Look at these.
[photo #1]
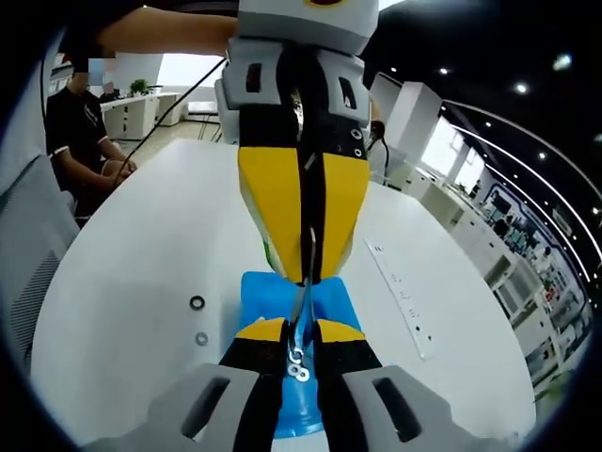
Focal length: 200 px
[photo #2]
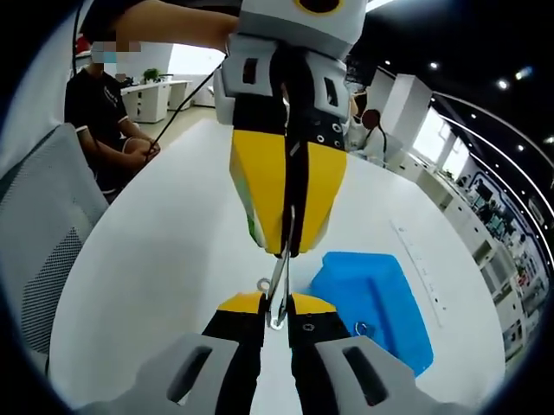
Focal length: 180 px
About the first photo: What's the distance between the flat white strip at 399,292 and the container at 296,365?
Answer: ~244 millimetres
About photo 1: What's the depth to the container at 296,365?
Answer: ~178 millimetres
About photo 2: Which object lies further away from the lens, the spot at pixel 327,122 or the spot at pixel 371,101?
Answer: The spot at pixel 371,101
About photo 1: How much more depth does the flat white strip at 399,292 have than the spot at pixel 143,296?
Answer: ~159 millimetres
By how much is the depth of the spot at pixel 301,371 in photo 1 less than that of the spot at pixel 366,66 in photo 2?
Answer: 998 millimetres
